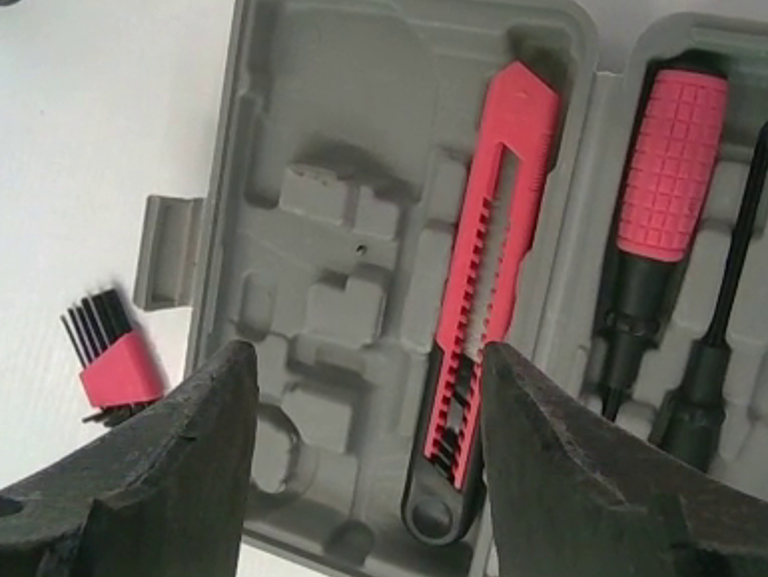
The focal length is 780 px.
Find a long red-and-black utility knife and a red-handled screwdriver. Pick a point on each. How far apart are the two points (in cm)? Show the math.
Long red-and-black utility knife: pixel (519, 110), depth ≈ 24.2 cm
Red-handled screwdriver: pixel (679, 138), depth ≈ 21.7 cm
Offset in the image plane ≈ 4.2 cm
Depth offset = 24.2 - 21.7 = 2.5 cm
Distance = sqrt(offset in the image plane^2 + depth offset^2) = sqrt(4.2^2 + 2.5^2) = 4.9 cm
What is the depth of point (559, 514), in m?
0.088
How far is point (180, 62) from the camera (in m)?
0.300
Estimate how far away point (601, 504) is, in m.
0.076
